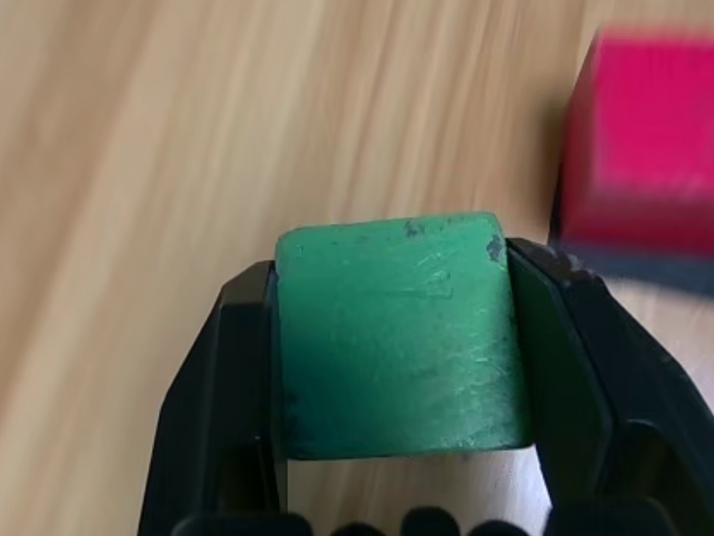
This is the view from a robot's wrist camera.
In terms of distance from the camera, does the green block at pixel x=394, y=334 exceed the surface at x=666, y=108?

no

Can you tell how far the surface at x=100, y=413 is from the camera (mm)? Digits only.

187

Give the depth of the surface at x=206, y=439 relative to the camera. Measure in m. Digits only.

0.082

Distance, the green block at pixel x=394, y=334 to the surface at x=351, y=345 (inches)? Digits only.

0.3

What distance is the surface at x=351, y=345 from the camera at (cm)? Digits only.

11.5

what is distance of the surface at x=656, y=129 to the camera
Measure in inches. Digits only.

6.1

